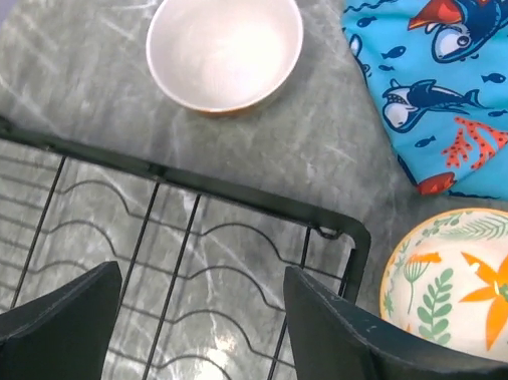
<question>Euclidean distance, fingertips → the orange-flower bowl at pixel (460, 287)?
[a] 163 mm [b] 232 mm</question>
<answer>b</answer>
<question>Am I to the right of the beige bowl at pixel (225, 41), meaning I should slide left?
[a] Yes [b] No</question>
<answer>b</answer>
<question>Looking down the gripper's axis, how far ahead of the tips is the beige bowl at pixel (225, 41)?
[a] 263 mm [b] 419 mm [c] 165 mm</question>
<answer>a</answer>
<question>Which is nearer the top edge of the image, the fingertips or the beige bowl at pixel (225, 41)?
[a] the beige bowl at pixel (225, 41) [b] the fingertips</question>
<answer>a</answer>
